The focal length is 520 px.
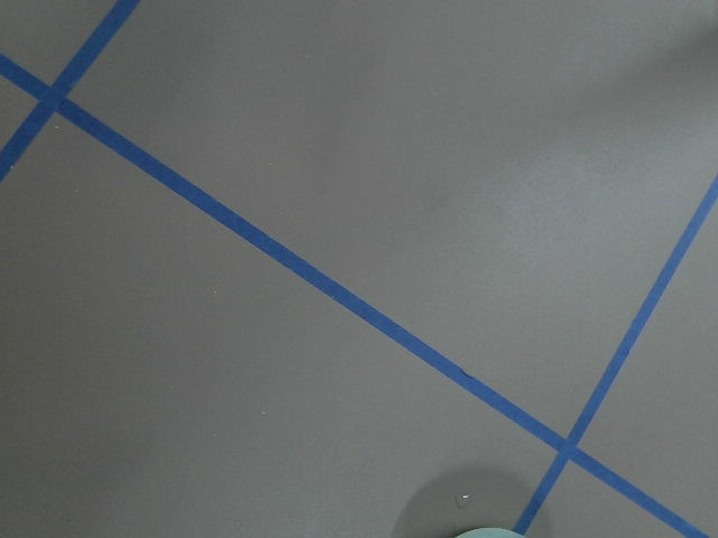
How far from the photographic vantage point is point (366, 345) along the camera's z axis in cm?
33.9

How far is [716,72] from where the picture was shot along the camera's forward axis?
386 mm

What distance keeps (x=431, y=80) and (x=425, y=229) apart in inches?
3.89

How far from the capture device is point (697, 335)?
0.387 metres

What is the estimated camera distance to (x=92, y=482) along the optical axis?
30.9cm

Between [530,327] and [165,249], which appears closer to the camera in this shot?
[165,249]

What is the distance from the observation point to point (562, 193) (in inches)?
14.34

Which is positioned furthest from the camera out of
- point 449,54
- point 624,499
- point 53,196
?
point 624,499

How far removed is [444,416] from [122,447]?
0.203 metres

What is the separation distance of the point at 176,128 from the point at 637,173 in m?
0.318

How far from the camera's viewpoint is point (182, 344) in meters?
0.318

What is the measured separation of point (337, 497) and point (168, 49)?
0.980 feet

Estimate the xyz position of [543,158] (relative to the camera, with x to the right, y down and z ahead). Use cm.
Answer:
(12.8, -7.8, 36.1)

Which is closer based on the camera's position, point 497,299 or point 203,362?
point 203,362

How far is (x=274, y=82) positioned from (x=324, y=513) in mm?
277

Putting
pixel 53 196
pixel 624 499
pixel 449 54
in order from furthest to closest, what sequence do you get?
pixel 624 499 → pixel 449 54 → pixel 53 196

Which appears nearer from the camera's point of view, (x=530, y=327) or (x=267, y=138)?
(x=267, y=138)

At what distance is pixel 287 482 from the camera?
0.331 m

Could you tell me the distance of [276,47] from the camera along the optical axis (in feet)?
1.068

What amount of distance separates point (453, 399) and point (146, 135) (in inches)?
10.16

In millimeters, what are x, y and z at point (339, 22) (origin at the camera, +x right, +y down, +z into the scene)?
(-13, -159, 333)

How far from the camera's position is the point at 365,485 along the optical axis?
0.341m

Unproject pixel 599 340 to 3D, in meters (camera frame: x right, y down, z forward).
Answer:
(0.172, 0.049, 0.372)
